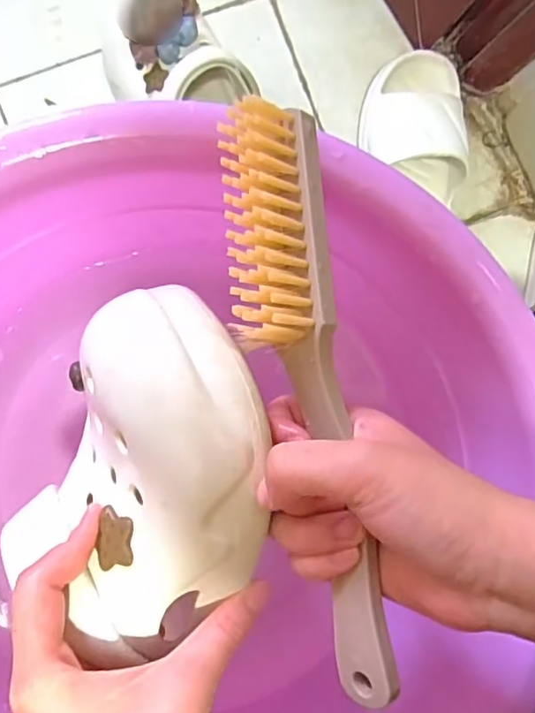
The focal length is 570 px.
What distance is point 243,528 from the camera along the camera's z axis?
0.756ft

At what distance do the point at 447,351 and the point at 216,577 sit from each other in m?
0.18

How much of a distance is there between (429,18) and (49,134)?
1.568 feet

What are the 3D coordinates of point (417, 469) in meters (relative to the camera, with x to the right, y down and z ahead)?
(0.052, 0.039, 0.199)

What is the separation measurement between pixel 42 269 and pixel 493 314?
0.833ft

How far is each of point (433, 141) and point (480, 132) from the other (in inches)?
3.95

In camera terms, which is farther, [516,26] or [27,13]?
[27,13]

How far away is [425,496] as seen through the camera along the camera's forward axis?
19.4 centimetres

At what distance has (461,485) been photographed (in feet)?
0.66

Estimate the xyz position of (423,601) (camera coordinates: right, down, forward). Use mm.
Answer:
(58, 90, 211)

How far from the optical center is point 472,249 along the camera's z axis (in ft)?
0.94

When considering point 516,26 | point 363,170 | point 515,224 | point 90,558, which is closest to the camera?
point 90,558

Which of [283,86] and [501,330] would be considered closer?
[501,330]

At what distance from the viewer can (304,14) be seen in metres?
0.61

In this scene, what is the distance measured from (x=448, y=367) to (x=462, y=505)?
0.16 metres

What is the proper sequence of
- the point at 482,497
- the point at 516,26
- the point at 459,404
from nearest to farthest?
the point at 482,497, the point at 459,404, the point at 516,26

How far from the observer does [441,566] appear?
0.638ft

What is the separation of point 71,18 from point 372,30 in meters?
0.31

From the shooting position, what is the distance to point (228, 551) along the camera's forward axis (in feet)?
0.76

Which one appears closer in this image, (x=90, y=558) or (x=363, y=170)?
(x=90, y=558)

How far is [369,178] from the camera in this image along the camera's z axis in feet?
0.90

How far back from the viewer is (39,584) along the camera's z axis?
22.4cm

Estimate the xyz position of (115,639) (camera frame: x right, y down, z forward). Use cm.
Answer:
(-6.5, 12.0, 23.9)
